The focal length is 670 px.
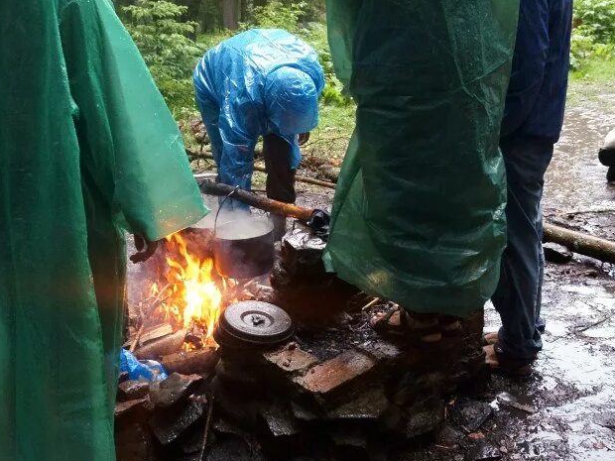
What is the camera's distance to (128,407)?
3070 mm

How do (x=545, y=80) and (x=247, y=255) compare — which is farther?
(x=247, y=255)

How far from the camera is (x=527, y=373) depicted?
389 centimetres

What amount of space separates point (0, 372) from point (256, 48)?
3.41 m

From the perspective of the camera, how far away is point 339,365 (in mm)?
3139

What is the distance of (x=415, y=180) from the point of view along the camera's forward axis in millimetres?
2971

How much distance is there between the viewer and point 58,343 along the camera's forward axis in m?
2.11

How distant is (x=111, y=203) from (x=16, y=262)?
1.17ft

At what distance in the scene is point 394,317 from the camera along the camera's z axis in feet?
11.6

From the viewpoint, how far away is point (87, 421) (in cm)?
215

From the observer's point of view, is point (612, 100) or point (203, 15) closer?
point (612, 100)

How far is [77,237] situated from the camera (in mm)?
2072

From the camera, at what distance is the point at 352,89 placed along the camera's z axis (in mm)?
3062

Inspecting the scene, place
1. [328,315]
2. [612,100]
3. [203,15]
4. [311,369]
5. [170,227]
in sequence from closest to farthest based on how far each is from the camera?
[170,227] < [311,369] < [328,315] < [612,100] < [203,15]

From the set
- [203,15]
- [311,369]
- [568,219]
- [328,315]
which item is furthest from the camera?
[203,15]

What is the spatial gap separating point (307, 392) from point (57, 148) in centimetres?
157

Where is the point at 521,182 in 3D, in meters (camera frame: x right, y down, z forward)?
(1.06, -0.25, 3.51)

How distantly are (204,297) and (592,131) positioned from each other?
7.13 m

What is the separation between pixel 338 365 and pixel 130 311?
191 centimetres

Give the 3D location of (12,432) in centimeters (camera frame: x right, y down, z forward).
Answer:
(-101, 69, 227)

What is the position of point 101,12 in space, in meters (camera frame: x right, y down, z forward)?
(-0.66, -0.70, 2.06)

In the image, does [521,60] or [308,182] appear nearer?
[521,60]

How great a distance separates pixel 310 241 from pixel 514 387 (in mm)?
1337
